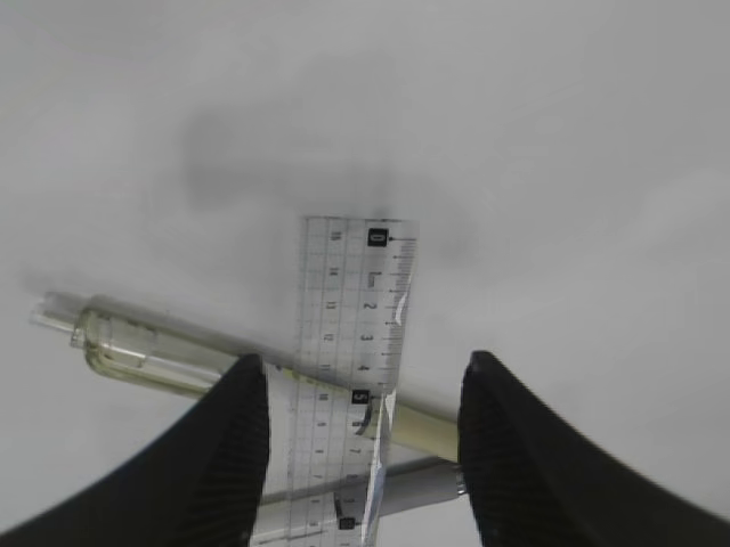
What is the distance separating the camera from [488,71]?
0.137 meters

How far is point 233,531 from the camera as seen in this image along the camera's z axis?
9.2 cm

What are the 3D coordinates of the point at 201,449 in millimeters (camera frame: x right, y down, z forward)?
(-24, 29, 82)

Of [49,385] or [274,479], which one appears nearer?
[49,385]

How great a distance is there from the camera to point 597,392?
18.5 centimetres

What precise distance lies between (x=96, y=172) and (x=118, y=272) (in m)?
0.028

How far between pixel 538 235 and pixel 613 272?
0.028m

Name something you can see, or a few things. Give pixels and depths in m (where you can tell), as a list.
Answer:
- grey pen (416,484): 0.185 m
- yellowish pen (148,347): 0.152 m
- clear ruler (348,365)

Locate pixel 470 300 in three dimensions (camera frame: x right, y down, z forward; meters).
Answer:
(0.030, 0.014, 0.165)

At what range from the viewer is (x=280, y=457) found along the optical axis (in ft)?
0.598

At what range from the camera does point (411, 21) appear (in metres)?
0.131

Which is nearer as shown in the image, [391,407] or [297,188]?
[297,188]

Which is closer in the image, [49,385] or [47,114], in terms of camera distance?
[47,114]

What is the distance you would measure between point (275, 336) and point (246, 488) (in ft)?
0.216

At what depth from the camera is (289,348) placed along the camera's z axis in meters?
0.165

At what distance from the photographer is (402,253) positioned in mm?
147

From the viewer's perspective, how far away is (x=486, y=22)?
13.2cm

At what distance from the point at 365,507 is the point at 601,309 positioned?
0.098m
